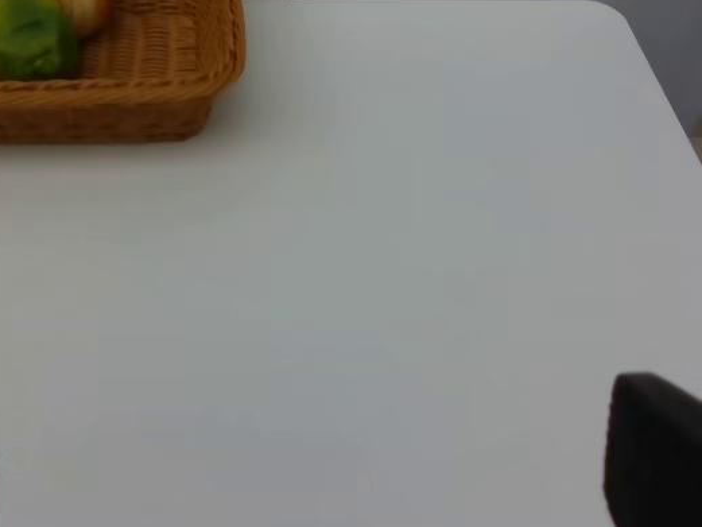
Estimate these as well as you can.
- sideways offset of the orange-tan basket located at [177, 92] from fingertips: 5.8 centimetres to the left
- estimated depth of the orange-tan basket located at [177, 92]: 48.8 centimetres
